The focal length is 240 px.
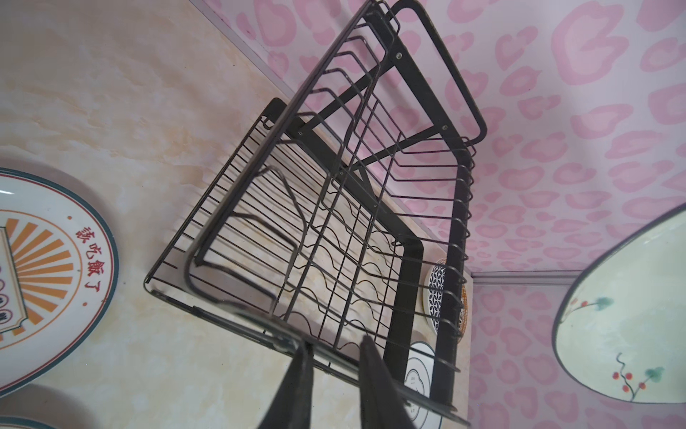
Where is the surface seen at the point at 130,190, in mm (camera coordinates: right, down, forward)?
(-236, -26, 277)

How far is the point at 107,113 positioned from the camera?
0.907 ft

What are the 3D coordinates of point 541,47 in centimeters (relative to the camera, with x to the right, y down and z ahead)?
(27.4, -20.7, 31.7)

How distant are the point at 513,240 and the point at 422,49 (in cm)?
54.4

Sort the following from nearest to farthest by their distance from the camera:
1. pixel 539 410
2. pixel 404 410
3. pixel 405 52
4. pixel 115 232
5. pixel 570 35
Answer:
pixel 404 410 < pixel 405 52 < pixel 115 232 < pixel 570 35 < pixel 539 410

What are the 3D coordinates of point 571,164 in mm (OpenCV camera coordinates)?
(428, -84, 431)

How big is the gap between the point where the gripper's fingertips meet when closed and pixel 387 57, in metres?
0.246

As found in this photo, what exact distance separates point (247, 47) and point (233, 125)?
0.149 metres

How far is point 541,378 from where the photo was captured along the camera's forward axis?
2.055 feet

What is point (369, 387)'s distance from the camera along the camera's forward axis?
0.222 ft

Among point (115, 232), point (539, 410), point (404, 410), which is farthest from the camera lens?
point (539, 410)

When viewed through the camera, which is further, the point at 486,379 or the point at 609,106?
the point at 486,379

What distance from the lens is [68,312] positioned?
0.739ft

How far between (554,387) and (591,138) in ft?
1.919

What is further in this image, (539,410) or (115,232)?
(539,410)

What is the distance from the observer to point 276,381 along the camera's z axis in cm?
34.4

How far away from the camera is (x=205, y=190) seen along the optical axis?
32.8 centimetres

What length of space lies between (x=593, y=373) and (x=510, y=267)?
25.13 inches

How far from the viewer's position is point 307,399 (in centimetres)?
6.7

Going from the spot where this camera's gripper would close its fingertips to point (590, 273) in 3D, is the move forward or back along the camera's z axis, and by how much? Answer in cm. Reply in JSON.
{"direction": "forward", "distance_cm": 7.2}

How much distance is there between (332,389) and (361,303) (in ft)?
0.463

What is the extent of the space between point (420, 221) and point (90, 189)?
0.659 metres

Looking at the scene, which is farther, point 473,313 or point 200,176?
point 473,313

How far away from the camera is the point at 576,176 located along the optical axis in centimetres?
44.7

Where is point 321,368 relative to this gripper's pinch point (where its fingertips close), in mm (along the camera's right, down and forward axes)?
(-22, 182, 290)

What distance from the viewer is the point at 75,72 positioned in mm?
265

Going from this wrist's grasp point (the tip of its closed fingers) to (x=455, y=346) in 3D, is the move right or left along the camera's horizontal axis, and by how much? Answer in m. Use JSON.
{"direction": "right", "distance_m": 0.101}
